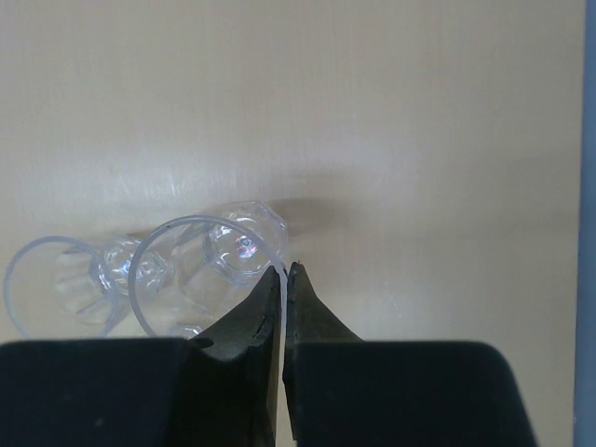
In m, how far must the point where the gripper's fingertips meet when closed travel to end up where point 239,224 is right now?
0.109

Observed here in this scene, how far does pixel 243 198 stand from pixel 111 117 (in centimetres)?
10.7

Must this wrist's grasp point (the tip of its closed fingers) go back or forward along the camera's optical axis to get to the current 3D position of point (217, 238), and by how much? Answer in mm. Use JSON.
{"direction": "forward", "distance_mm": 103}

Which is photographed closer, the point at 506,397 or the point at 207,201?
the point at 506,397

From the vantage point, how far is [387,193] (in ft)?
0.797

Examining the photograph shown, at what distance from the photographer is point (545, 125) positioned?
0.757ft

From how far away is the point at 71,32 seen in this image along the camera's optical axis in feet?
0.805

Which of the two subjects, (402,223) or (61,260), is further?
(61,260)

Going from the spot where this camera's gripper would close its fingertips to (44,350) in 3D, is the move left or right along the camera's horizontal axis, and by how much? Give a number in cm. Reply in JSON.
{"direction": "left", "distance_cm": 1.8}

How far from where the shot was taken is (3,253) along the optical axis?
0.268 m

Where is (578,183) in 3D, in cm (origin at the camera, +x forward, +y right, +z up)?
(23.4, 17.9, 2.7)

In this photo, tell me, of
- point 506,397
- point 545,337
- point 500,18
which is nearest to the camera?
point 506,397

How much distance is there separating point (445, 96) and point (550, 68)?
6.6cm

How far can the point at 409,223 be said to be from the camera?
24.4 cm

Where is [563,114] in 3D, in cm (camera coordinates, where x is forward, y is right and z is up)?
(22.9, 16.6, 7.1)

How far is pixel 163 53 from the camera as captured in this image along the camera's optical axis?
0.243 meters

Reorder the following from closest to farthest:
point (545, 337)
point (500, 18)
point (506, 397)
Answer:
point (506, 397), point (500, 18), point (545, 337)

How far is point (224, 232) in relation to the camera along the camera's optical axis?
251 mm

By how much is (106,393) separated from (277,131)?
0.741 ft

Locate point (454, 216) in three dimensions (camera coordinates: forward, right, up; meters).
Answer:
(0.242, 0.102, 0.006)

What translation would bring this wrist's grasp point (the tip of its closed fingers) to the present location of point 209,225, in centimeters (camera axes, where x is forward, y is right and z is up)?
(10.3, -5.7, 1.9)

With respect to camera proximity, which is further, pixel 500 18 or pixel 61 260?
pixel 61 260

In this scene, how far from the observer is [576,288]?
24.3cm

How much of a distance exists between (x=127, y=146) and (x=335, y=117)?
0.144 m

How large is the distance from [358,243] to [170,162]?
0.139 m

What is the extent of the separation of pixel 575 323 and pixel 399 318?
11.7 centimetres

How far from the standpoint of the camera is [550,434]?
254 mm
